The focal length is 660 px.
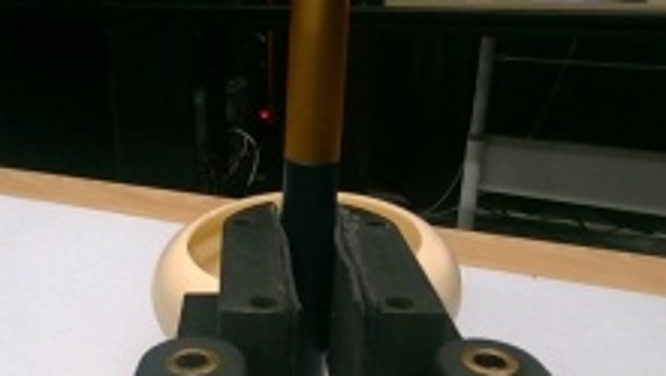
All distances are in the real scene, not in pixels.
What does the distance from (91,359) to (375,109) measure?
1.531 m

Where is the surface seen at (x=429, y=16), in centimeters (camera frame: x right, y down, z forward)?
(15.0, -27.4, 110.6)

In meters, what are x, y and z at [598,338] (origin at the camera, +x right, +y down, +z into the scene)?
(0.131, 0.076, 0.338)

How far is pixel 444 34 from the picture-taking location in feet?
3.640

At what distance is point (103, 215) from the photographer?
1.616ft

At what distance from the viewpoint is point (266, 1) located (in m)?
2.109

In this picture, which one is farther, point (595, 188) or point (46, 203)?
point (595, 188)

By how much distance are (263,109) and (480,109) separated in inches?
30.86

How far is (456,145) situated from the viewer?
5.872ft

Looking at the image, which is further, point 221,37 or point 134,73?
point 221,37

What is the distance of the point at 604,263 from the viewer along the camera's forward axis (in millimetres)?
459

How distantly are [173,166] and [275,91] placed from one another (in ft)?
1.961

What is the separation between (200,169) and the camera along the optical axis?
1758 mm

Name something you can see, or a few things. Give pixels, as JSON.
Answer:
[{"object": "brush", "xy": [308, 112]}]

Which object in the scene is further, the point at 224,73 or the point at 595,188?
the point at 224,73

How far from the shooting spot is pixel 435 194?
73.52 inches

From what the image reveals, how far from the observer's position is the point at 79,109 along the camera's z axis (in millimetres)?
1519

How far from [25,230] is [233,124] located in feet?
5.326
